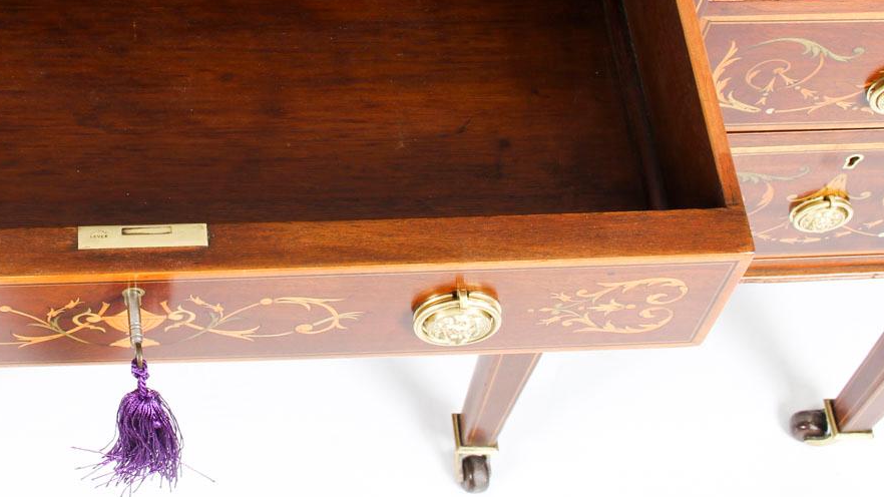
What's the real length of the brass lock plate, longest dimension? Reply in plain English.
Judging from the image, the brass lock plate is about 6.1cm long.

I'd like the distance from the camera to the round brass pull at pixel (456,318). Reply in plain English.
Relative to the camera, the round brass pull at pixel (456,318) sits at a depth of 107.0cm.

I'm about to grab the purple tassel. How wide is it? Reply in plain English.
The purple tassel is approximately 3.3cm in width.

Work out how long the round brass pull at pixel (456,318) is. Reply in plain English.
The longest visible dimension of the round brass pull at pixel (456,318) is 4.2cm.

How far do you reckon the round brass pull at pixel (456,318) is from the brass lock plate at pixel (142,236)? Reply in plain English.
Straight-line distance, the round brass pull at pixel (456,318) to the brass lock plate at pixel (142,236): 15.8cm.

Longest side of the purple tassel — how long? Reply in plain English.
The longest side of the purple tassel is approximately 6.6cm.

